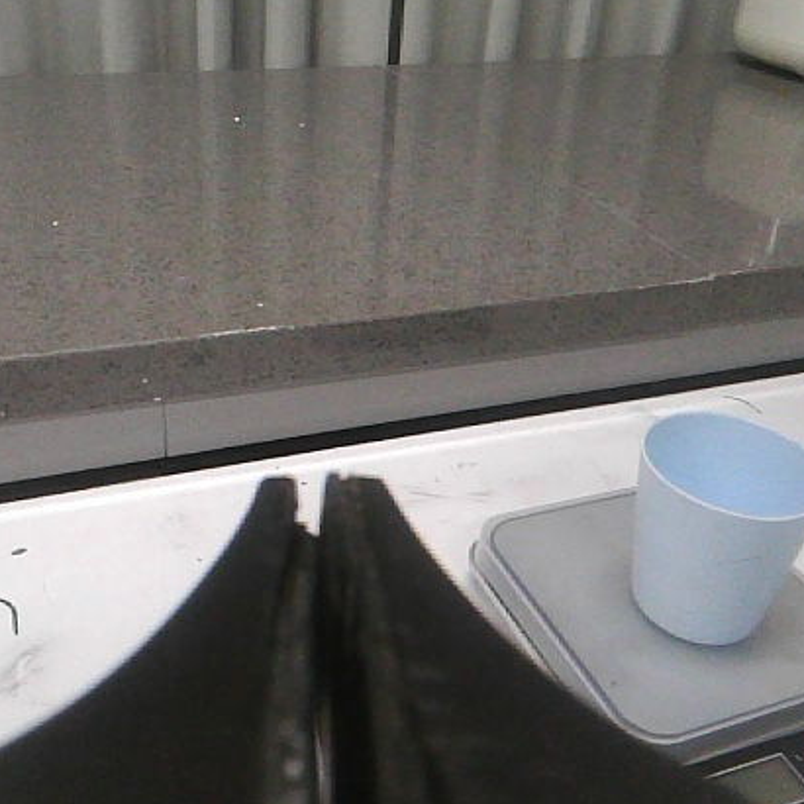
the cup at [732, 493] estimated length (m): 0.10
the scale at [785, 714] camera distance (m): 0.41
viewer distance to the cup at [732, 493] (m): 0.44
